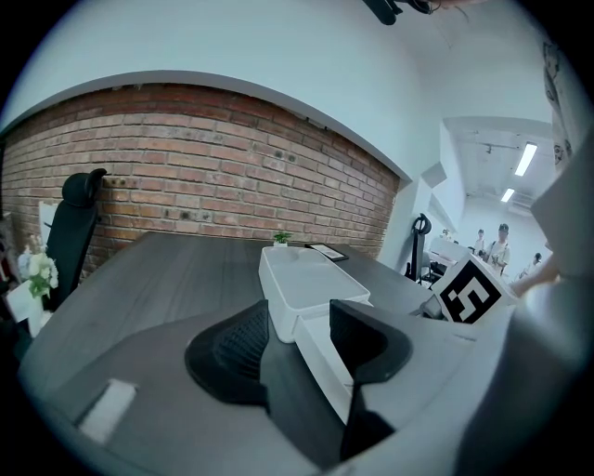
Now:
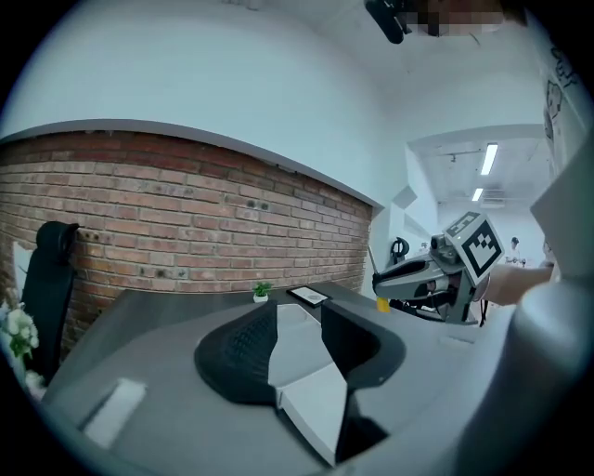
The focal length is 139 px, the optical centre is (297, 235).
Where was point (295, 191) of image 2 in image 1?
[323, 148]
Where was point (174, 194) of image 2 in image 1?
[203, 140]
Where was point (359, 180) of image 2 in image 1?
[390, 146]
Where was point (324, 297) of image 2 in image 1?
[341, 255]
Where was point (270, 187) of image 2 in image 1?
[299, 140]
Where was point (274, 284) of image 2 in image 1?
[293, 237]
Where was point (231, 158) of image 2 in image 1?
[262, 108]
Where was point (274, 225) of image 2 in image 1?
[299, 178]
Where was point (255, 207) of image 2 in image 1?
[282, 158]
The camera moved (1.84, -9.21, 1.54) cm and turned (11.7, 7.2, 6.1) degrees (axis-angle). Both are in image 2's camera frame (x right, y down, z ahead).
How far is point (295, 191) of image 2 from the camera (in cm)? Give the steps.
Same point in image 1: (323, 148)
Lens distortion: too large to triangulate
Estimated depth ≈ 77.6 cm
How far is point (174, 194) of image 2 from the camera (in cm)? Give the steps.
Same point in image 1: (203, 140)
Lens distortion: too large to triangulate
Estimated depth ≈ 45.7 cm
